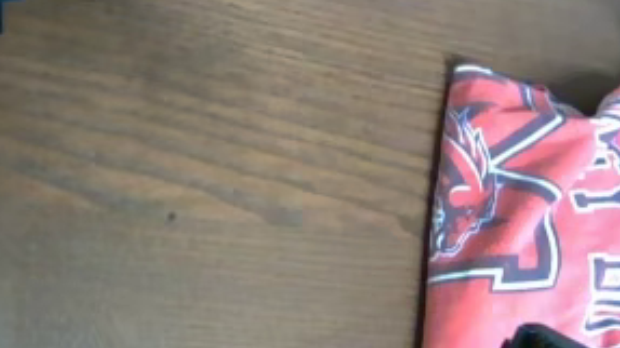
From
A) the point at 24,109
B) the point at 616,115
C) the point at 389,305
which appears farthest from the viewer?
the point at 616,115

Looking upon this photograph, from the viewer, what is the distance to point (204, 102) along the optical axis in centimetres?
37.0

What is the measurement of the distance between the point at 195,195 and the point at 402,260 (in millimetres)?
123

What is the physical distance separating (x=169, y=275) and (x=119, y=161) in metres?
0.062

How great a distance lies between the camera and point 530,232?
1.291 ft

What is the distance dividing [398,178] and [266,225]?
87mm

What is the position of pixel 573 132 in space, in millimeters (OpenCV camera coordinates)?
(142, -24, 421)

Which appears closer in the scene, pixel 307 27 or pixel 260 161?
pixel 260 161

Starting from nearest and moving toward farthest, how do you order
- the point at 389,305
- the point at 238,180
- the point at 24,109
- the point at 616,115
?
the point at 24,109
the point at 238,180
the point at 389,305
the point at 616,115

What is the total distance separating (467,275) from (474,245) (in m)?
0.017

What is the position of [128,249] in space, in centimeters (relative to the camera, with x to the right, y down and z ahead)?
(-8.9, 3.7, 33.7)

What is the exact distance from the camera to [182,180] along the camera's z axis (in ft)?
1.171

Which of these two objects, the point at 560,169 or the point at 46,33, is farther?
the point at 560,169

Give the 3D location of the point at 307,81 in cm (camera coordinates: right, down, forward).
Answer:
(-0.3, -5.3, 40.1)

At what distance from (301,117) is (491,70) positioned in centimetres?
13.8

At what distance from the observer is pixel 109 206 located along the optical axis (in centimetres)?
33.7

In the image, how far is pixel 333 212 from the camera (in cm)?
39.3

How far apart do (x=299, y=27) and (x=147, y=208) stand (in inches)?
5.50

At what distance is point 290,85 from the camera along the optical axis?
39.6 centimetres

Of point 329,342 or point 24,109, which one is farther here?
point 329,342

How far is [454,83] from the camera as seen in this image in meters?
0.443

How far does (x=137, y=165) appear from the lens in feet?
1.139

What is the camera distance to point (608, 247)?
40.7cm
